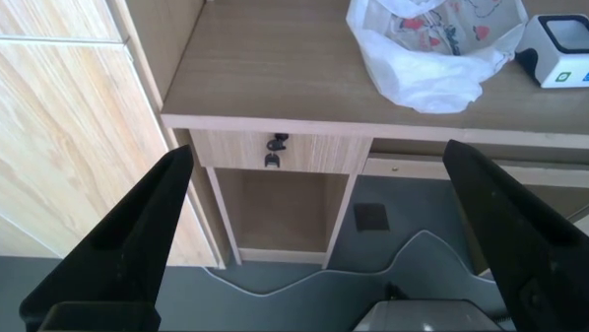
Question: Guess how far the spot at [383, 30] is from the lens. Reply in plain English.
Answer: From the lens, the spot at [383, 30] is about 0.599 meters away.

Question: How far is the spot at [36, 173] from me, looking through this camera? Reply in plain English.
Answer: From the viewpoint of this photo, the spot at [36, 173] is 0.588 meters away.

Question: camera to the spot at [330, 237] distance pls
Reply in plain English.
Answer: The range from the camera to the spot at [330, 237] is 0.871 meters.

Question: Measure how far the spot at [36, 173] and the spot at [416, 166] are from each other. Reply in plain English.
Answer: Taking depth into account, the spot at [36, 173] and the spot at [416, 166] are 0.698 meters apart.

